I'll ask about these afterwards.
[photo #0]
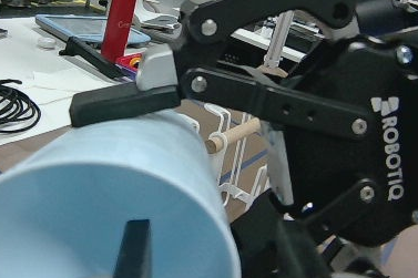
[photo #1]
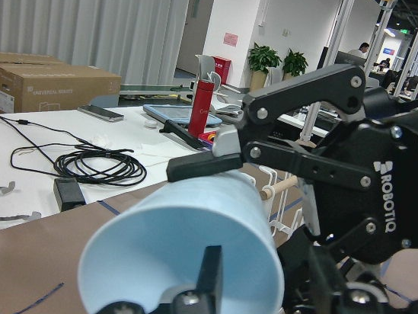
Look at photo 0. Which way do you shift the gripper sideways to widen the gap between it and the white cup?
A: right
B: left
A
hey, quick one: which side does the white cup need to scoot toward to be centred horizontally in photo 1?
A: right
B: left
A
